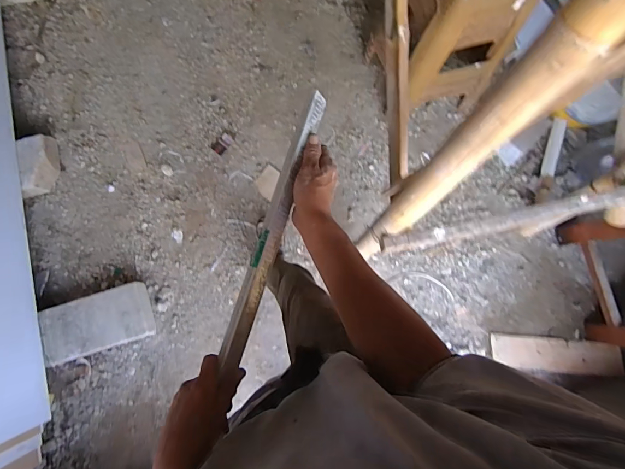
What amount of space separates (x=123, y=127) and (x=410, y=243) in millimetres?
1237

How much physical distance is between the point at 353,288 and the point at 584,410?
253 mm

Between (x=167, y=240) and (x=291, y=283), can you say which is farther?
(x=167, y=240)

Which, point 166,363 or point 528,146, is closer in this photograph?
point 166,363

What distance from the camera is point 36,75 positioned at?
5.005ft

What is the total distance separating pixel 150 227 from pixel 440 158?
3.711ft

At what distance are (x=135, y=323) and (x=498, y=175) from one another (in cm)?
154.2

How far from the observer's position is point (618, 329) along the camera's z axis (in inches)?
56.38

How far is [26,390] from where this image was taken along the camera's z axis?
115.1cm

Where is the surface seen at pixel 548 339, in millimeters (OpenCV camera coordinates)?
(885, 400, 1554)

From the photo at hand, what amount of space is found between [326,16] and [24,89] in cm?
135.7

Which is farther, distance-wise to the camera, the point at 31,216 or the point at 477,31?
the point at 31,216

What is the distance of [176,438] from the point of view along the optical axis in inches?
16.84

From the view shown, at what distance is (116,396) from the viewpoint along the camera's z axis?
1.320 m

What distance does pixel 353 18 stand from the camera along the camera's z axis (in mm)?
1745

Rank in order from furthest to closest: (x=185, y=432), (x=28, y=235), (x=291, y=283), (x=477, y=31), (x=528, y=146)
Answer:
1. (x=528, y=146)
2. (x=28, y=235)
3. (x=477, y=31)
4. (x=291, y=283)
5. (x=185, y=432)

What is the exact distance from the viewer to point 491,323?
156.6 cm

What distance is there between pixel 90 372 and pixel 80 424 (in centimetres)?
18.1

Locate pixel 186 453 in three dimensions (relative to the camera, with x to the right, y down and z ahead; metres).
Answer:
(-0.146, 0.254, 0.428)

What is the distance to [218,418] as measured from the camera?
0.473 meters

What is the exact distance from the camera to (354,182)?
163.7cm

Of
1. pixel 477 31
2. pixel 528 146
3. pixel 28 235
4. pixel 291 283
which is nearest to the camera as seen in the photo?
pixel 291 283

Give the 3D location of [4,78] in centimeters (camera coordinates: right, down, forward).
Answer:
(-123.6, -62.5, 140.5)
